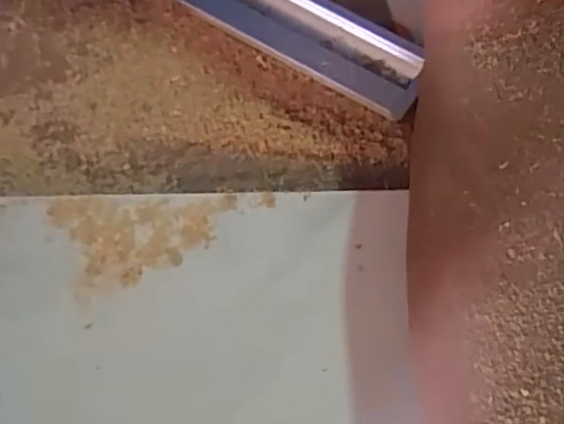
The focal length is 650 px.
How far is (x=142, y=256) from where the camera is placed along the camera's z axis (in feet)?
0.966

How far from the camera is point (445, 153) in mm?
219

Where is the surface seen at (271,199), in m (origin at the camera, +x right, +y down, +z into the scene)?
(-0.002, -0.005, 0.292)

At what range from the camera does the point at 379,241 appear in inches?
10.78

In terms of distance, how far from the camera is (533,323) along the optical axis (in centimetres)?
19.2

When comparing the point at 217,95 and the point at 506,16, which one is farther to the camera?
the point at 217,95

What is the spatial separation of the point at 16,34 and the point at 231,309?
19.3 cm

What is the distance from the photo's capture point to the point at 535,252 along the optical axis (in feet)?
0.641

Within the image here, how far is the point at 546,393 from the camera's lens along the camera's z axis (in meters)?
0.188

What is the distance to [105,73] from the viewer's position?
0.351m

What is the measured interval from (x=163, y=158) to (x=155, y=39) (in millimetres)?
65

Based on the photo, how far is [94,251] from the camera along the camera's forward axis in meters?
0.301

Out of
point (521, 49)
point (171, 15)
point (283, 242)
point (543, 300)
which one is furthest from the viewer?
point (171, 15)

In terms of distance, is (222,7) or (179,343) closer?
(179,343)

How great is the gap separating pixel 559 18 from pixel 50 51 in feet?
0.843

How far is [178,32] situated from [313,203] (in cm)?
12.3

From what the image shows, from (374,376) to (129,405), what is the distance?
3.81 inches

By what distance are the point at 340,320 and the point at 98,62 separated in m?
0.183

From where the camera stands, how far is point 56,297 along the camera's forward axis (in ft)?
0.978

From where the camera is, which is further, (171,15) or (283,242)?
(171,15)

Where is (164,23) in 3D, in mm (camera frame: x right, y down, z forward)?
(-55, -94, 353)

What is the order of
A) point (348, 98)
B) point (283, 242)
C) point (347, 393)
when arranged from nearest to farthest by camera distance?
point (347, 393), point (283, 242), point (348, 98)

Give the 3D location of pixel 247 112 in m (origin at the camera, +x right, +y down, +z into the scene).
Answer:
(-0.014, -0.047, 0.324)
